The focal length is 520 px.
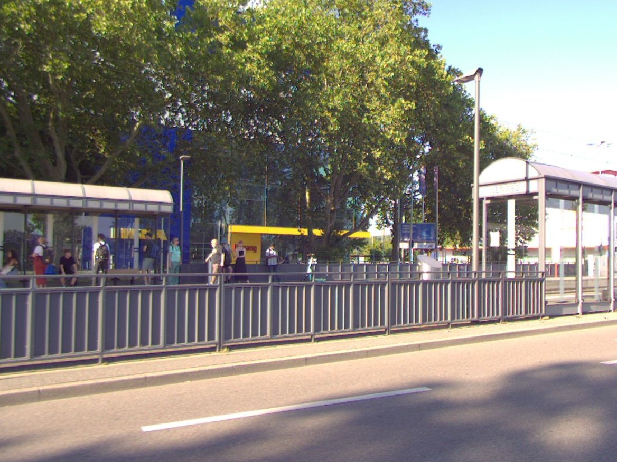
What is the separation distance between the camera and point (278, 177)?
40.8 meters

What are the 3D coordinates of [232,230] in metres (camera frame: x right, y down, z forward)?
(-8.90, -0.06, 60.95)

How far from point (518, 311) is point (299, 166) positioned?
2724 cm

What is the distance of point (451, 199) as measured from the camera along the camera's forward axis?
1955 inches

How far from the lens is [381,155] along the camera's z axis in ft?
102

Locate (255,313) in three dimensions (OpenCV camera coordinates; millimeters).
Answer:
(-698, 1051, 6914)

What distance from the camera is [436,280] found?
29.0ft

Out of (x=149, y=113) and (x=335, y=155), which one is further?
(x=335, y=155)

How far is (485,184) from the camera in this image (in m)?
11.7

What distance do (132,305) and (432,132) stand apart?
37.0 meters

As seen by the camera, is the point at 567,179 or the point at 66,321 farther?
the point at 567,179

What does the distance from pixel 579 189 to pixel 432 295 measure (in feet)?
17.2

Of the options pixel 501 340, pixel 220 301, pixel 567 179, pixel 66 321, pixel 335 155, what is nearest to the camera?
pixel 66 321

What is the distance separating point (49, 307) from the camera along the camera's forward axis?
5.54m

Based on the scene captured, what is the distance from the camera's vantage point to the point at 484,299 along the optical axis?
9.60 meters

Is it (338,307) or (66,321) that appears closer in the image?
(66,321)

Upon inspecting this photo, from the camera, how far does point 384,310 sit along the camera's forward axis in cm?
818

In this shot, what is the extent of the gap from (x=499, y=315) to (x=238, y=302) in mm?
5657

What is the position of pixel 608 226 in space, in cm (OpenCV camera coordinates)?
(707, -10, 1213)

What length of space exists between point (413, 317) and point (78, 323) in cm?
509

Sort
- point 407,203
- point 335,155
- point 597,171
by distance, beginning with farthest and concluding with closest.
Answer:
point 407,203, point 335,155, point 597,171

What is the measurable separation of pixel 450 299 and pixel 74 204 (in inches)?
481

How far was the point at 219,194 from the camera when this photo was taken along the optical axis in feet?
104
